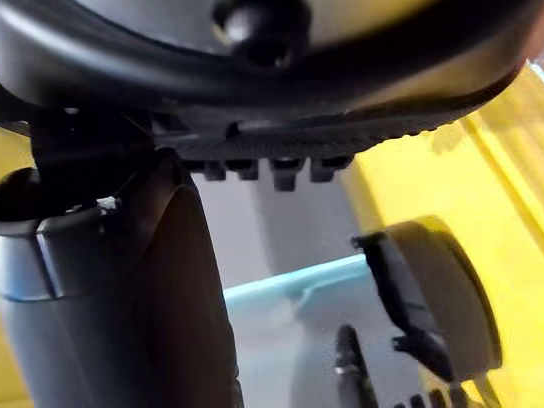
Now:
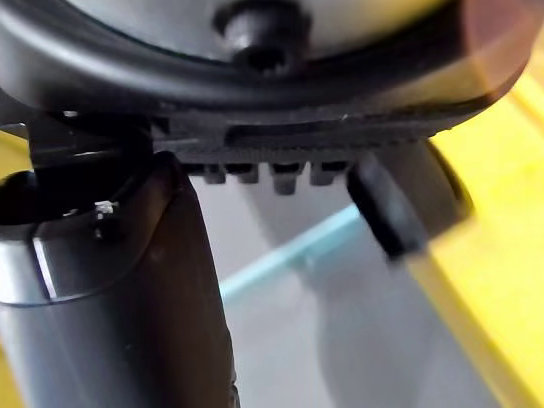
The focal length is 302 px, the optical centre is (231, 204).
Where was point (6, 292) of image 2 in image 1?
moved
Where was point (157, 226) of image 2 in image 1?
on the gripper
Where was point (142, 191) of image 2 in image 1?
on the gripper
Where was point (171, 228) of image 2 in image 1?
on the gripper
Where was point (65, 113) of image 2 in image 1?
on the gripper
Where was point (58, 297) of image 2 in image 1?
moved
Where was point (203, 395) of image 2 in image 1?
on the gripper
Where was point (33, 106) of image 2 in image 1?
on the gripper
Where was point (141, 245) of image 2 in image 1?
on the gripper
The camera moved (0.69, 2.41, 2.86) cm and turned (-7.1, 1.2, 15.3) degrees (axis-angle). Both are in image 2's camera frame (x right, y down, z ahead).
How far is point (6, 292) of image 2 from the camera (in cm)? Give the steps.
In image 1: it moved, so can't triangulate
Depth by eye ≈ 6.0 cm
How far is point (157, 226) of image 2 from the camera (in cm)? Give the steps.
In image 1: it moves with the camera, so can't triangulate
Depth by eye ≈ 6.8 cm
